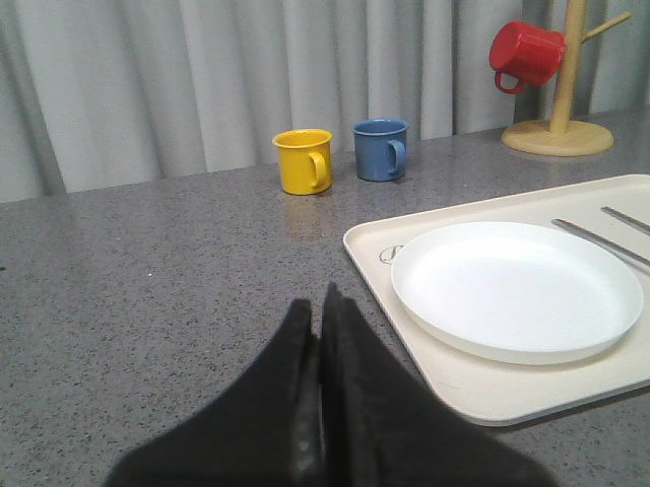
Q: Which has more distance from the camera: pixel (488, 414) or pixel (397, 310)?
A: pixel (397, 310)
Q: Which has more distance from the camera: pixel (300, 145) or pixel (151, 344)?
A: pixel (300, 145)
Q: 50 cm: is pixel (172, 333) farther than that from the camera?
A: no
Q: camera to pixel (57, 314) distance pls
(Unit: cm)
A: 43.9
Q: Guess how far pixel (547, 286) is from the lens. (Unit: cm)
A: 40.9
